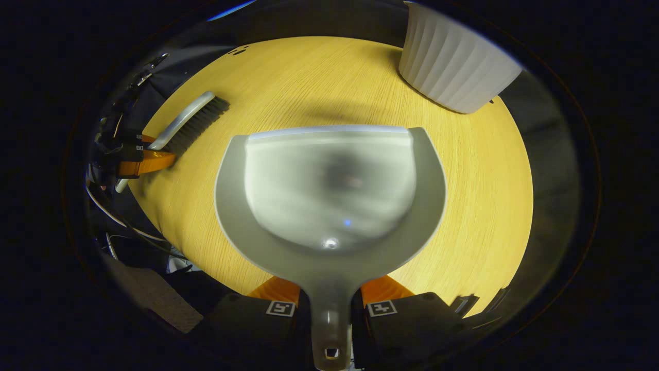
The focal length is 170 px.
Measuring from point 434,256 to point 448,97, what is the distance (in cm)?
26.3

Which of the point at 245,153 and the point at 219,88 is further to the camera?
the point at 219,88

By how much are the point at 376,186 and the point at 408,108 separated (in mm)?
160

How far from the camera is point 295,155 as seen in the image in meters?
0.161

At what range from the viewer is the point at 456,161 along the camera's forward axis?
0.595 feet

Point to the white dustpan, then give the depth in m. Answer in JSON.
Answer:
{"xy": [329, 196], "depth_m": 0.157}

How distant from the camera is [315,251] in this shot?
0.141m

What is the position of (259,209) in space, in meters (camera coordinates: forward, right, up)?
(0.153, -0.071, -0.023)

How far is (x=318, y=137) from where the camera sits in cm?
15.7

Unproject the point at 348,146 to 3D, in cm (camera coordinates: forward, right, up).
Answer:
(15.9, 1.8, 4.9)

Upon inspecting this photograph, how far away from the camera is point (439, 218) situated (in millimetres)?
109

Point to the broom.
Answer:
[188,121]

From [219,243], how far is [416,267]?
238mm

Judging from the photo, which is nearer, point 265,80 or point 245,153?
point 245,153

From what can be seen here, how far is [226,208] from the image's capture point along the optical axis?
12.5cm

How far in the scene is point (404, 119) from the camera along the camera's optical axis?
7.74 inches

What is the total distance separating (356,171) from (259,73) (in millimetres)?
307

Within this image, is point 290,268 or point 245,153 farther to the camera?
point 245,153

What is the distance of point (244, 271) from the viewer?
0.495 ft
